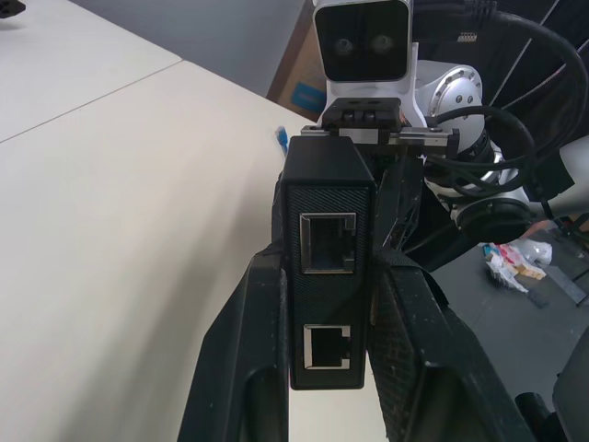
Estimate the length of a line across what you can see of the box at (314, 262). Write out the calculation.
Physical size ≈ 1.9 cm
Edge pixels: (285, 262), (369, 262)
Apparent size = 369 - 285 = 84 px
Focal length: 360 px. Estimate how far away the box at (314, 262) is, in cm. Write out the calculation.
Distance = focal length * physical size / apparent size = 360 * 1.9 / 84 = 8.1 cm
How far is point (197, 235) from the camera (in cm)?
31.6
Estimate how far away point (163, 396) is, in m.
0.205
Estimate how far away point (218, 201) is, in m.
0.366
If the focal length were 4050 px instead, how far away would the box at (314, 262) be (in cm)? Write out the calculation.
Distance = focal length * physical size / apparent size = 4050 * 1.9 / 84 = 91.6 cm
